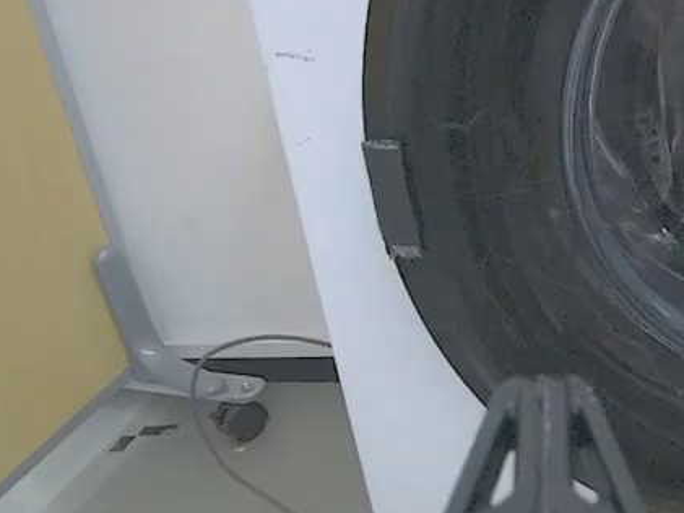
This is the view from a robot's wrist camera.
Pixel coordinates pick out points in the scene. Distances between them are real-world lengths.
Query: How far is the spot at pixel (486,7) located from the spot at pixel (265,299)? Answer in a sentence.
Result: The distance is about 85.1 cm.
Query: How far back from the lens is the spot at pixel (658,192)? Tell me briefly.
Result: Roughly 44.4 cm.
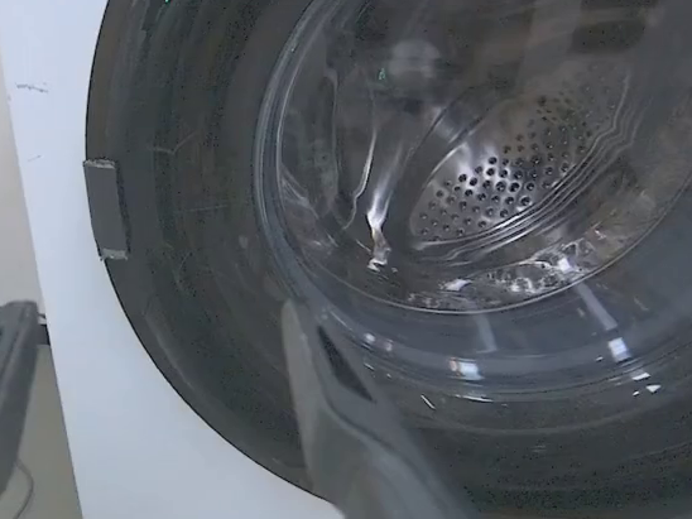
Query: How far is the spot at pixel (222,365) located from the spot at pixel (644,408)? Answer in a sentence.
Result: The distance is about 26.1 cm.
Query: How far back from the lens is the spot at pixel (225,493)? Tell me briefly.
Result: Roughly 48.2 cm.
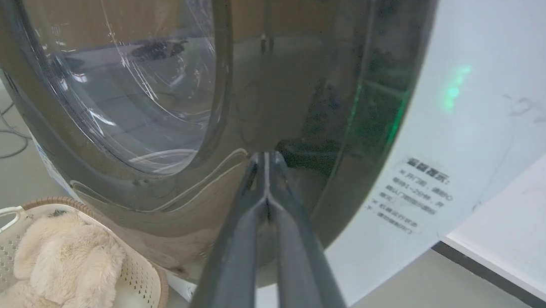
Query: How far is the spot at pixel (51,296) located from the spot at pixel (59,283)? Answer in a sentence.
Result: The distance is about 2.0 cm.
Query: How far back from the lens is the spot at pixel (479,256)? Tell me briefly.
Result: Roughly 68.8 cm.
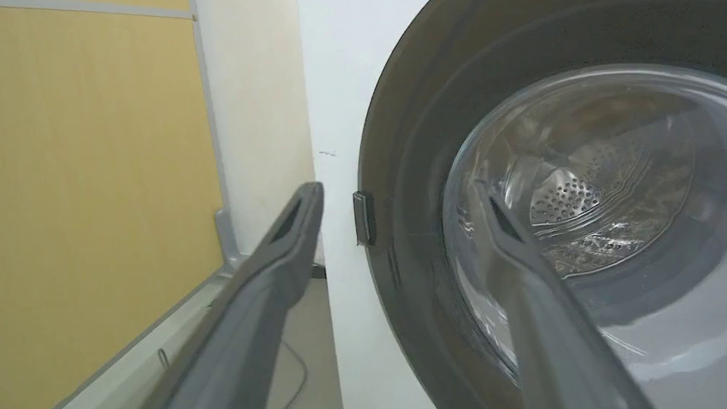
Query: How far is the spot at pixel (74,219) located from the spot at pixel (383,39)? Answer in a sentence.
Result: The distance is about 69.8 cm.
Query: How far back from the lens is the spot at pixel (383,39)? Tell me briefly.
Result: Roughly 35.0 cm.
